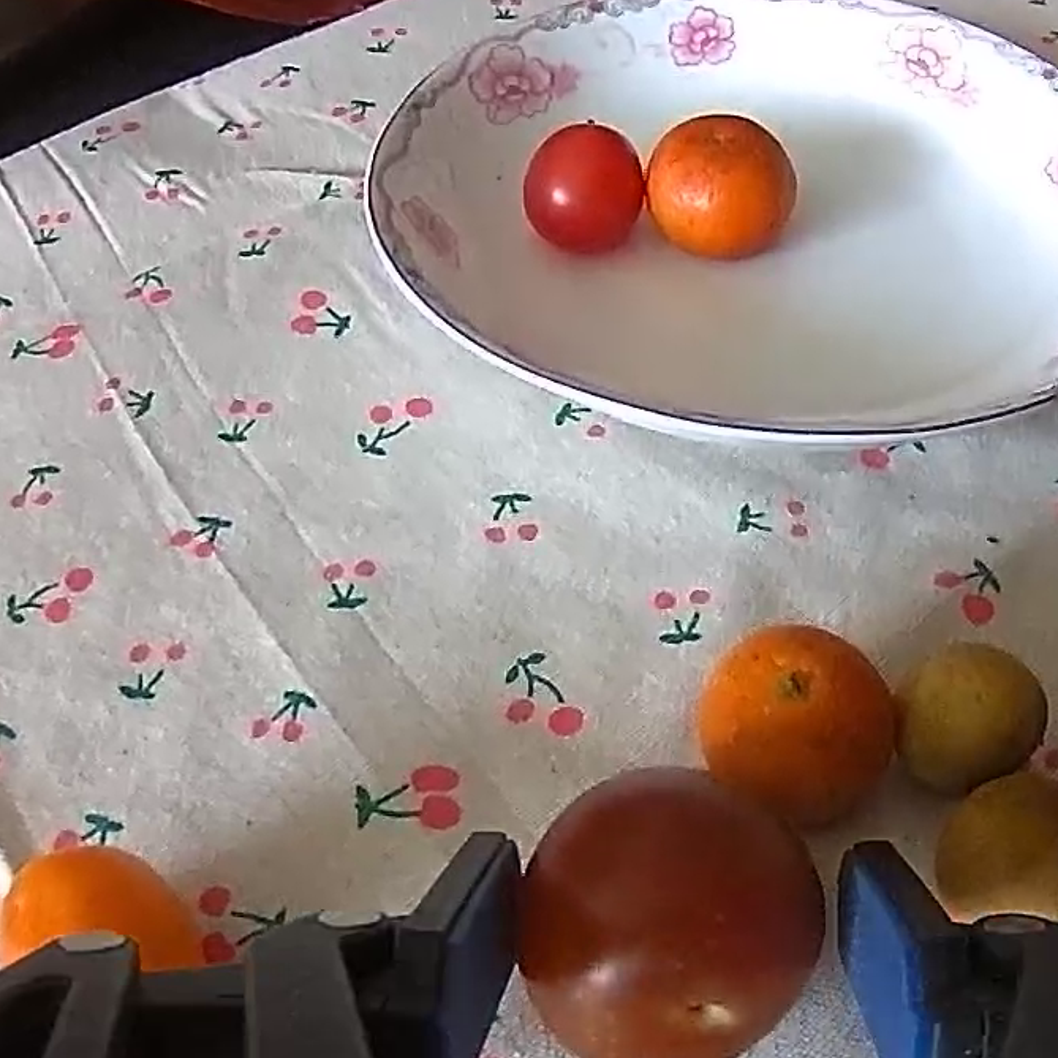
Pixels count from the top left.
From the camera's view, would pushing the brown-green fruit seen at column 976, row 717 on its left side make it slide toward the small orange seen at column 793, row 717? no
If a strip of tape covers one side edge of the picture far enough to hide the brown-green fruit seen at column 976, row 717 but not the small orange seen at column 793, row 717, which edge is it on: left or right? right
